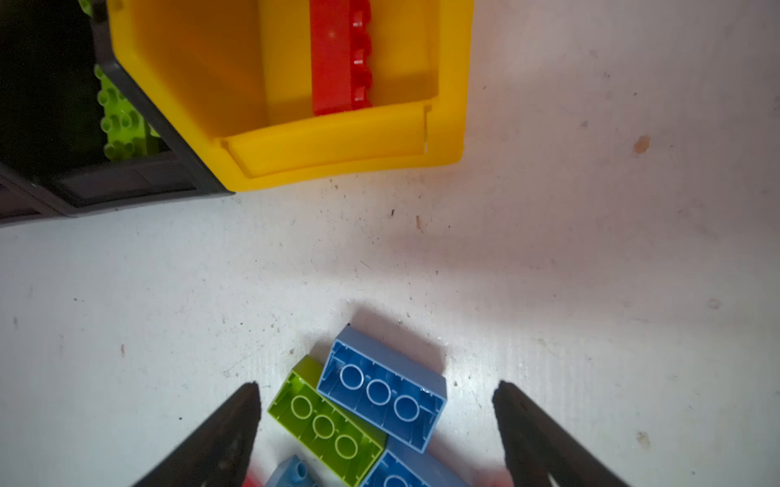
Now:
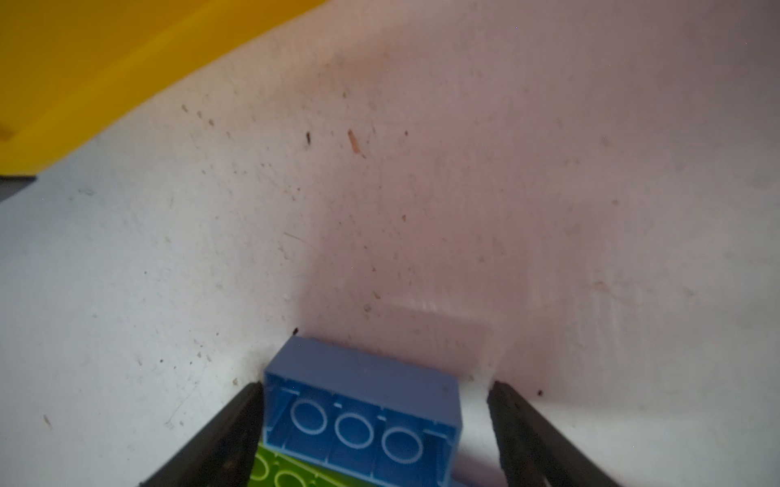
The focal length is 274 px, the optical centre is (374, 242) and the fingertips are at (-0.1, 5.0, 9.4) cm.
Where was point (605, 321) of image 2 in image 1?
[542, 364]
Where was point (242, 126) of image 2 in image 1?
[354, 194]
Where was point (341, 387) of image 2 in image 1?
[380, 360]
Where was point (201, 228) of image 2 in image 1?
[306, 243]
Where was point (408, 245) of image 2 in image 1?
[435, 288]
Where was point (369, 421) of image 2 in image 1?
[390, 387]
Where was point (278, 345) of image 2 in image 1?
[334, 331]
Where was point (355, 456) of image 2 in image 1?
[373, 410]
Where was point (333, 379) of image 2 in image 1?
[375, 357]
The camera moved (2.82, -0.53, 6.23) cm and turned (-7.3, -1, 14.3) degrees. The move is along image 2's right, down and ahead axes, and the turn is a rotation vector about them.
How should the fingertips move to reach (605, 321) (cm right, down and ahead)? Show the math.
Match in image 1: (542, 364)
Lens distortion: small
Without the rotation = (542, 364) rotated by (7.3, 1, -14.3) degrees = (562, 282)
Parallax in x = 562 - 605 = -43 px
Pixels from centre = 562 - 374 = 188 px
Depth = (focal length × move right - pixels from centre × move ahead) / parallax = (274 × 2.82 - 188 × 6.23) / (-43) = (772.68 - 1171.24) / (-43) = -398.56 / (-43) = 9.3 cm
Right of the camera ≈ 7.9 cm
Down from the camera ≈ 2.5 cm
From the fingertips = (right, down, depth) - fingertips = (7.9, 2.5, 9.3) - (-0.1, 5.0, 9.4) = (8.0, -2.5, -0.1) cm
Between the fingers? no
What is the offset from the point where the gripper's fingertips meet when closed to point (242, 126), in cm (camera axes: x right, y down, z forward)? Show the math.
Match in image 1: (354, 194)
Lens distortion: small
Without the rotation = (354, 194) rotated by (7.3, 1, -14.3) degrees = (342, 164)
Parallax in x = 342 - 242 = 100 px
Pixels from centre = 342 - 374 = -32 px
Depth = (focal length × move right - pixels from centre × move ahead) / parallax = (274 × 2.82 - (-32) × 6.23) / 100 = (772.68 - (-199.36)) / 100 = 972.04 / 100 = 9.7 cm
Right of the camera ≈ -4.7 cm
Down from the camera ≈ -3.8 cm
From the fingertips = (right, down, depth) - fingertips = (-4.7, -3.8, 9.7) - (-0.1, 5.0, 9.4) = (-4.6, -8.8, 0.3) cm
Between the fingers? no
